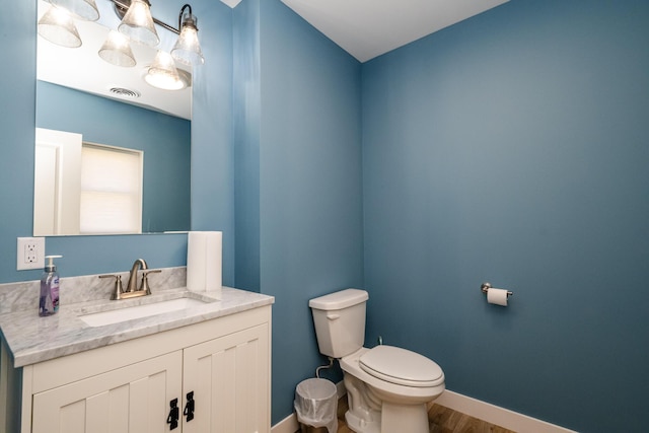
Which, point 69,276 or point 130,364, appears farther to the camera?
point 69,276

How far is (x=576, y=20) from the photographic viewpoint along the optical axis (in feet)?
5.16

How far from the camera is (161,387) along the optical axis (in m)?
0.94

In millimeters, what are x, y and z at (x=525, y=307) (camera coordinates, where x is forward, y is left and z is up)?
(1687, -1177, -534)

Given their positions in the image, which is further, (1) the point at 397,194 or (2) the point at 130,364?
(1) the point at 397,194

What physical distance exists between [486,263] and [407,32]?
1681 millimetres

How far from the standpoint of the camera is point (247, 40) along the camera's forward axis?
168cm

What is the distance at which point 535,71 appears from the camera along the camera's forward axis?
1.68 meters

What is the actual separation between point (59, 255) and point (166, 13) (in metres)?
1.27

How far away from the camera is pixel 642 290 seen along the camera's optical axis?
1404 millimetres

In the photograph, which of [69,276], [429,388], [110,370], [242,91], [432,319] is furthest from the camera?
[432,319]

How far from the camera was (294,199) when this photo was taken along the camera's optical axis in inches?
70.4

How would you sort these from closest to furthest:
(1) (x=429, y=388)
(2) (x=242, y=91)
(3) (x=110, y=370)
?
1. (3) (x=110, y=370)
2. (1) (x=429, y=388)
3. (2) (x=242, y=91)

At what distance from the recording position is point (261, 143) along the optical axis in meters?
1.61

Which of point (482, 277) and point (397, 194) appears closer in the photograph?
point (482, 277)

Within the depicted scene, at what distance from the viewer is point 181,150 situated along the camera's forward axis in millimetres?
1547

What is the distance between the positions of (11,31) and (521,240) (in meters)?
2.55

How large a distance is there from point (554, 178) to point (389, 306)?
135cm

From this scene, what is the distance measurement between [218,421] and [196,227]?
0.92 m

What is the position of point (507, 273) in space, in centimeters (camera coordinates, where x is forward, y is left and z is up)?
(175, -111, -34)

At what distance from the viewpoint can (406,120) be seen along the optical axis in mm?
2174

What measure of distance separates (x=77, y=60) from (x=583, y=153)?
2487 mm

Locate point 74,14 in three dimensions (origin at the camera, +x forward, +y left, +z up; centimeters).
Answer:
(111, 96, 78)
